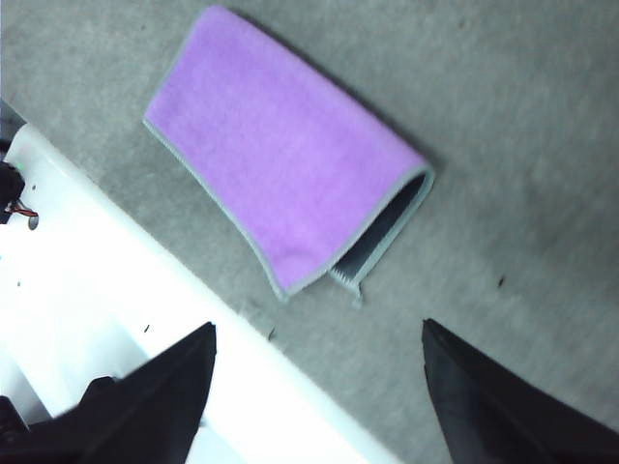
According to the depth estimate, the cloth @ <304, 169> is 307 mm from the camera.
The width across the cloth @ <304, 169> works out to 124 mm.
